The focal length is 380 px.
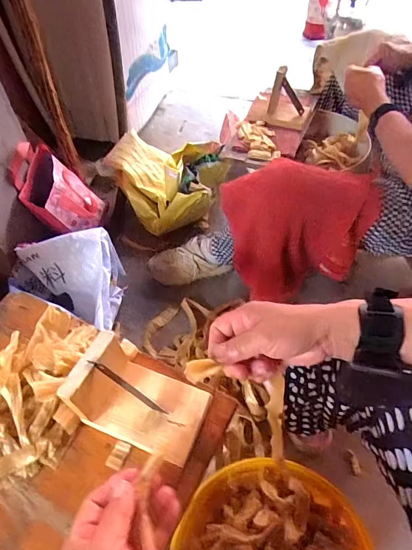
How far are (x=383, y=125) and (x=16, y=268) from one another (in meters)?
0.899

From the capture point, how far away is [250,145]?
35.86 inches

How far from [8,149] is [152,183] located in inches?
15.42

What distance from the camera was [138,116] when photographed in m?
2.431

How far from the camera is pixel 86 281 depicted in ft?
2.997

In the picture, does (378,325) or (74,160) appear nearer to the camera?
(378,325)

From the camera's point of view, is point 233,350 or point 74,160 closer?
point 233,350

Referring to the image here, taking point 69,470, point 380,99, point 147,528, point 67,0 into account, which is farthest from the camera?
point 67,0

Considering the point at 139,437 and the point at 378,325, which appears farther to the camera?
the point at 139,437

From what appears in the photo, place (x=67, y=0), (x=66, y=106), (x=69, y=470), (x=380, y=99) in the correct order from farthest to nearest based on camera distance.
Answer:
(x=66, y=106) > (x=67, y=0) > (x=380, y=99) > (x=69, y=470)

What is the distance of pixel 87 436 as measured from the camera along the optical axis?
40.1 cm

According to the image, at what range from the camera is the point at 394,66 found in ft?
2.836

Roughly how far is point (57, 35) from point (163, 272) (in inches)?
29.49

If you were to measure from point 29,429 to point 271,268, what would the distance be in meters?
0.591

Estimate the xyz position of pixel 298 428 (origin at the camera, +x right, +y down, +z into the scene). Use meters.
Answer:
(0.174, 0.287, 0.720)

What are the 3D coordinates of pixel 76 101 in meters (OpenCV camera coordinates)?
(-0.438, -0.586, 1.299)

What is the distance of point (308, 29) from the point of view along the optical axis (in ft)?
6.011

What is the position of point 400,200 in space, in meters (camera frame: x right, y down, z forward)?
(0.398, -0.152, 0.785)

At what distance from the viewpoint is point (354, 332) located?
342mm

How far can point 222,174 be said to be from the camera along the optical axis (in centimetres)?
112.7

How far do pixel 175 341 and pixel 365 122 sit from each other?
0.670 metres

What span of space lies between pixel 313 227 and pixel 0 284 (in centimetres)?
77.6

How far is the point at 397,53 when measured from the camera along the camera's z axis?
0.838 metres
